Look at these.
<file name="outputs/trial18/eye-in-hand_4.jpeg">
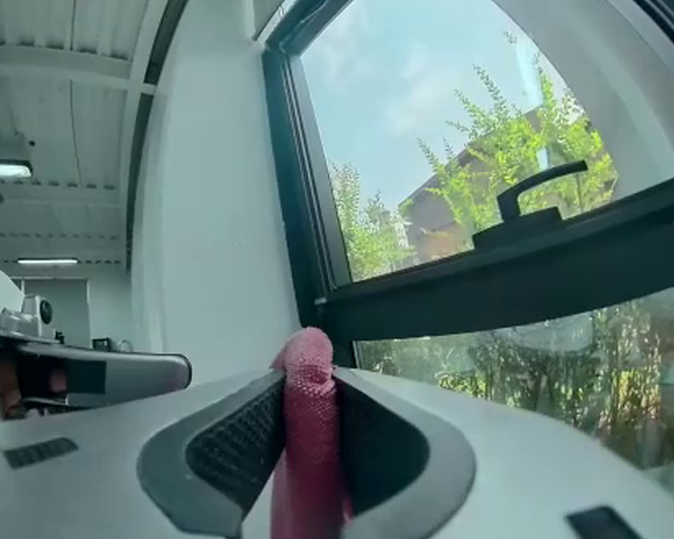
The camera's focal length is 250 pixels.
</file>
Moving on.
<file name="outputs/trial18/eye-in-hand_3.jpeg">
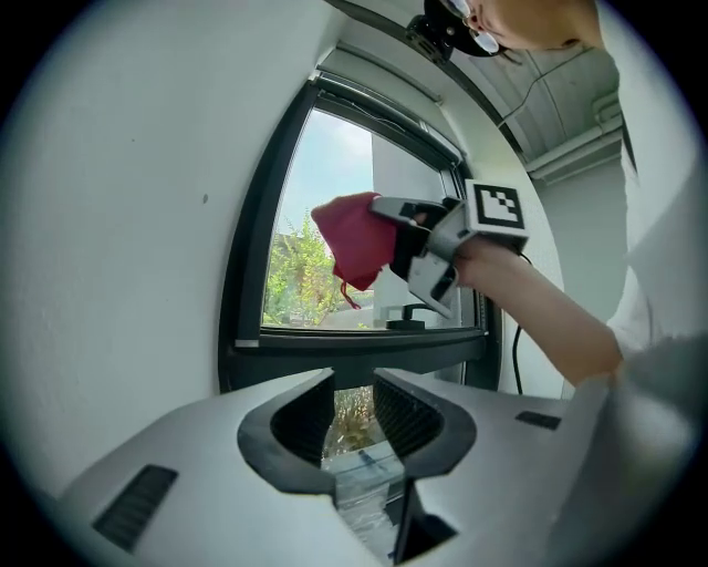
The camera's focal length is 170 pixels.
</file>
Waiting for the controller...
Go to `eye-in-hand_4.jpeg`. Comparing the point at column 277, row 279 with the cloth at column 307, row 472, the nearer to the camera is the cloth at column 307, row 472.
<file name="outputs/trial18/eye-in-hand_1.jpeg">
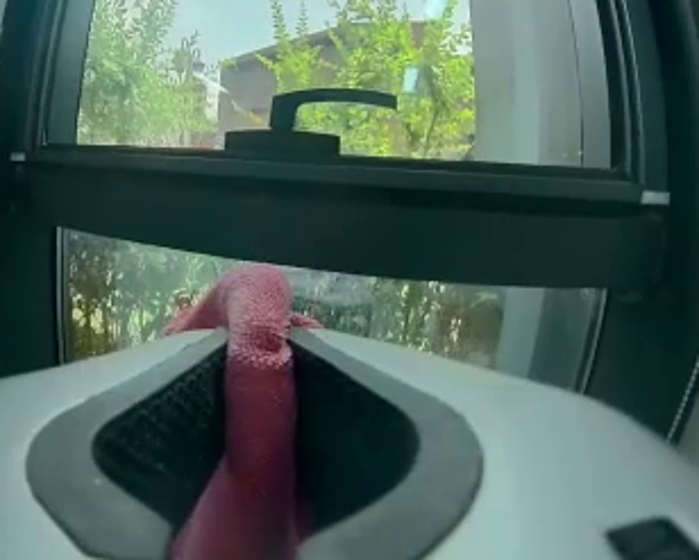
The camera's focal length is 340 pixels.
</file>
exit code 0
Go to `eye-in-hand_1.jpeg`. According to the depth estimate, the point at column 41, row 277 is 39.1 centimeters from the camera.
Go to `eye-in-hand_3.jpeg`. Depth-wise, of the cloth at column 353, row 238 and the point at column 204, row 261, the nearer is the point at column 204, row 261.
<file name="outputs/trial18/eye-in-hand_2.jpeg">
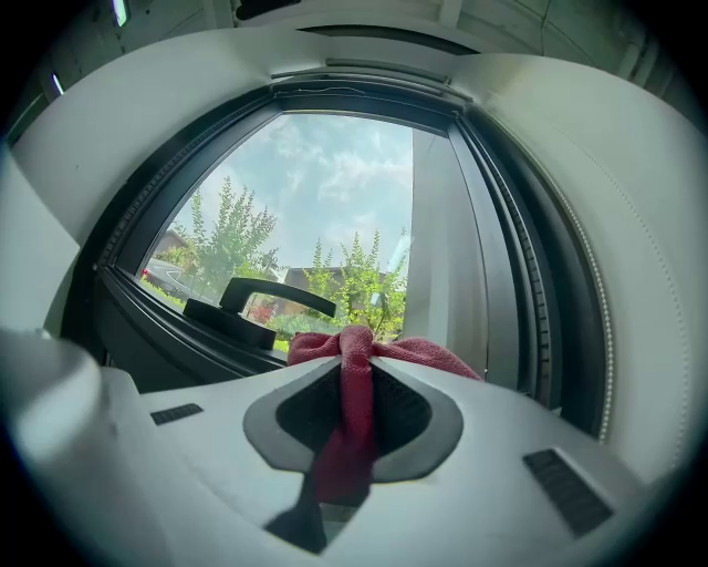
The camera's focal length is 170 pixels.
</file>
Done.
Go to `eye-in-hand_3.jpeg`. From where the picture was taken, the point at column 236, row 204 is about 16.8 centimeters away.
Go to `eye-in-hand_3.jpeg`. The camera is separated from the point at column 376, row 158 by 51.4 centimeters.
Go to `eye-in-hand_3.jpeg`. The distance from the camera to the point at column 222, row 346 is 18.1 centimeters.
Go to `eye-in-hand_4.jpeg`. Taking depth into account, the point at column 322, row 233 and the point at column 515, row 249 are 34.3 centimeters apart.
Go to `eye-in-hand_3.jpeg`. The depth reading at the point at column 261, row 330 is 22.9 centimeters.
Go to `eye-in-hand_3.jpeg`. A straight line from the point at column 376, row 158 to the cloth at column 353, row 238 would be 50.4 centimeters long.
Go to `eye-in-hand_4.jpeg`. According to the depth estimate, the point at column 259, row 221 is 45.1 centimeters from the camera.
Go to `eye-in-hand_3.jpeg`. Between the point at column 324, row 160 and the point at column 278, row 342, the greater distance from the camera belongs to the point at column 324, row 160.
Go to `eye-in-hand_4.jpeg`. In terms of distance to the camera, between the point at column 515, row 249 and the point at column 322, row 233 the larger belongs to the point at column 322, row 233.
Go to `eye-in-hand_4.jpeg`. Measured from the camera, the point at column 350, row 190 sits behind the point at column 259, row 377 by 44.1 centimeters.
